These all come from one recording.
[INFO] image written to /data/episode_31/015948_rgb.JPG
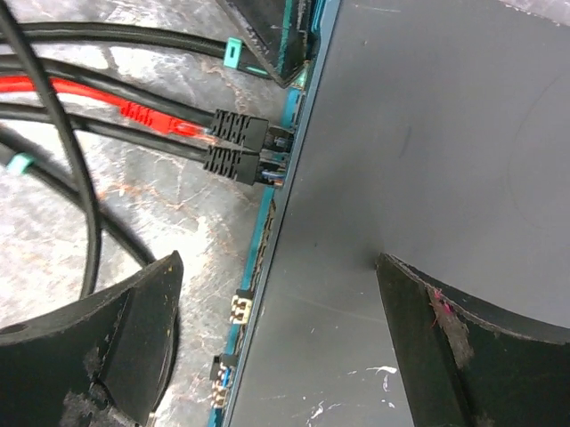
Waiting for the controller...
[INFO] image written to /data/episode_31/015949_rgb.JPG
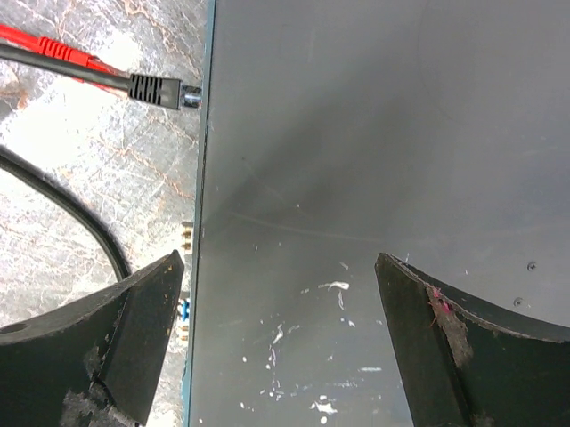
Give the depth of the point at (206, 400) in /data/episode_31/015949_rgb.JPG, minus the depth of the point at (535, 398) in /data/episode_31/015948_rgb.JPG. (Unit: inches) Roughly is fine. 5in
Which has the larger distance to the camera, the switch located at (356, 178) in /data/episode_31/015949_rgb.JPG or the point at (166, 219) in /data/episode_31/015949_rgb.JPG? the point at (166, 219) in /data/episode_31/015949_rgb.JPG
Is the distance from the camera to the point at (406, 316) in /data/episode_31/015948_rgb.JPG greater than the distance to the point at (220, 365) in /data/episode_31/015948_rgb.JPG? no
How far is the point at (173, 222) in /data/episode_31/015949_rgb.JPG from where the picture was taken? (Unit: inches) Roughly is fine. 8in
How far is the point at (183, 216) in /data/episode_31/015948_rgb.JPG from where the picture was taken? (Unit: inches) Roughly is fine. 7in
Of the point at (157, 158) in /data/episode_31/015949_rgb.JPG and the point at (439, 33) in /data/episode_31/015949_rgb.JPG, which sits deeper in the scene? the point at (157, 158) in /data/episode_31/015949_rgb.JPG
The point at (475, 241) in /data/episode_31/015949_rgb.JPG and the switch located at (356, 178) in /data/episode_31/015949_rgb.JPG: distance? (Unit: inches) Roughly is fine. 3in
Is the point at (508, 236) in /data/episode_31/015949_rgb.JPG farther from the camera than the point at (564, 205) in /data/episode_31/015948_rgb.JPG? yes
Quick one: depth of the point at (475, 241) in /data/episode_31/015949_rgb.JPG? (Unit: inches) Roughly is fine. 8in
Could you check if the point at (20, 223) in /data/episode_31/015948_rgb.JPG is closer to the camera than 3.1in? no
